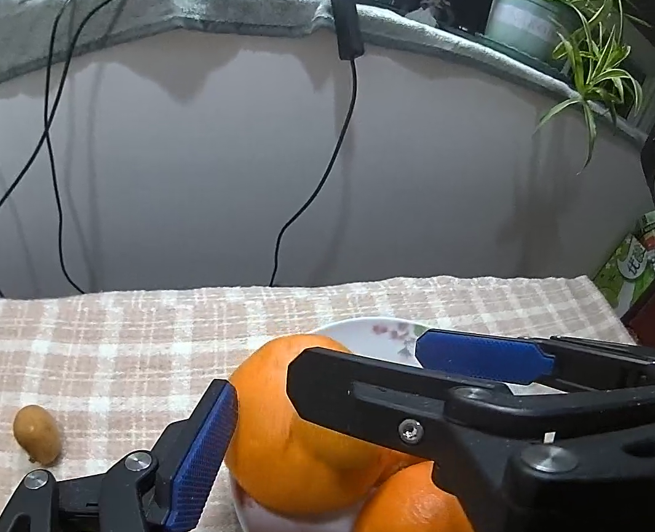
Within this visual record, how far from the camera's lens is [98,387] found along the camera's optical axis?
183 millimetres

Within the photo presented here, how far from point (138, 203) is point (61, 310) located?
17.8 centimetres

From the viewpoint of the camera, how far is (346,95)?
13.37 inches

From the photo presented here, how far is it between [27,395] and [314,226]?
13.62 inches

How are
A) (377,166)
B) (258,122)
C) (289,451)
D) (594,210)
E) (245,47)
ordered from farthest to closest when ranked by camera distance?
(594,210) → (377,166) → (258,122) → (245,47) → (289,451)

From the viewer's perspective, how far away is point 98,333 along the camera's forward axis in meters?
0.209

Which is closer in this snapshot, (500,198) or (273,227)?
(273,227)

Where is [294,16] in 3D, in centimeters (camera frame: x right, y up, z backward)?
(-2.9, 21.0, -26.8)

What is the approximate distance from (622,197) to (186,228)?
732 mm

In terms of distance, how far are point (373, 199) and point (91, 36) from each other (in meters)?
0.347

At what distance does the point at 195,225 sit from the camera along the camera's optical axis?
0.398 meters

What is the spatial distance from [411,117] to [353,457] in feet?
1.136

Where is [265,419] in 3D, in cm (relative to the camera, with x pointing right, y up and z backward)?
(-2.1, -5.2, -11.9)

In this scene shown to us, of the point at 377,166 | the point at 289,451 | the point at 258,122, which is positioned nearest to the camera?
the point at 289,451

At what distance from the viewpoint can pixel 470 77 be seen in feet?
1.134

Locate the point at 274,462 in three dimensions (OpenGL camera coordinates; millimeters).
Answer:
(-18, -65, -114)

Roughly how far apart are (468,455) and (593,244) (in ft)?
2.535

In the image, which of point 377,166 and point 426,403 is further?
point 377,166

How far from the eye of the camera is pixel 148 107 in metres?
0.296

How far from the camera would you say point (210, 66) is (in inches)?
11.30

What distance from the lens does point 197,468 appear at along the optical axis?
7.8 cm

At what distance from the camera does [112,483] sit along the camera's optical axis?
0.062 meters

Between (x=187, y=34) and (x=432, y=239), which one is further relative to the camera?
(x=432, y=239)
